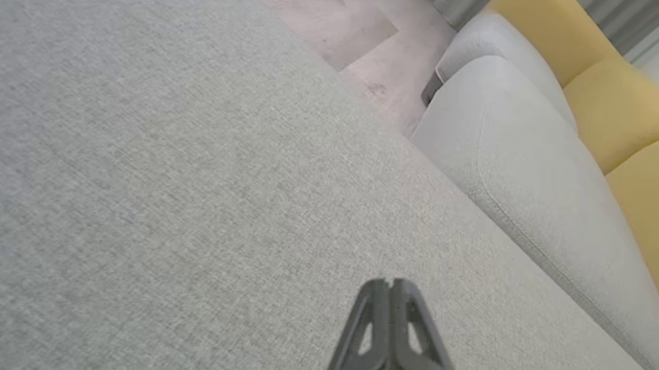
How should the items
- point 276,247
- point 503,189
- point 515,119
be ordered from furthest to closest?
point 515,119
point 503,189
point 276,247

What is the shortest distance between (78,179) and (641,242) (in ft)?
4.226

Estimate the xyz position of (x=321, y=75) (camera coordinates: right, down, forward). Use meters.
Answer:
(-0.005, -0.083, 0.379)

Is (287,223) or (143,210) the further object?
(287,223)

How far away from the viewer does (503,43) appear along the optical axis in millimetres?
1758

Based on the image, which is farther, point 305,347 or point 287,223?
point 287,223

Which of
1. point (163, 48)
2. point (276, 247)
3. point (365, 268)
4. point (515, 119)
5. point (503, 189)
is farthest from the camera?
point (515, 119)

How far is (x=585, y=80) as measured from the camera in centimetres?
233.1

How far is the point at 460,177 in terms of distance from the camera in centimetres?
63.5

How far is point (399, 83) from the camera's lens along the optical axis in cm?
175.2

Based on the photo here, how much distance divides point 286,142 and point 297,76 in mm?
90

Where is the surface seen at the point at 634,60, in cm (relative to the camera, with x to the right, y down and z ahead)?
(194.3, -80.6, 290.3)

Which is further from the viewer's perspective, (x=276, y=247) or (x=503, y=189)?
(x=503, y=189)

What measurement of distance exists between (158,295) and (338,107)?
220 millimetres

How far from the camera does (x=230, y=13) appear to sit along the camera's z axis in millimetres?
341

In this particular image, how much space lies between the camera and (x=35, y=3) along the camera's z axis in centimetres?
22.3

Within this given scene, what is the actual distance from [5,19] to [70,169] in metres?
0.077

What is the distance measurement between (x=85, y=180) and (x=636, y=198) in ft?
4.832

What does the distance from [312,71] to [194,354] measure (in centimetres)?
26.1

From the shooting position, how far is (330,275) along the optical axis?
21.0 cm

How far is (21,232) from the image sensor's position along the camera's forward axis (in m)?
0.147

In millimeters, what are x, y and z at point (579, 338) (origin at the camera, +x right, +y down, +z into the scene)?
(203, 124, 347)

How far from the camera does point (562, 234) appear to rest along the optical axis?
0.627m
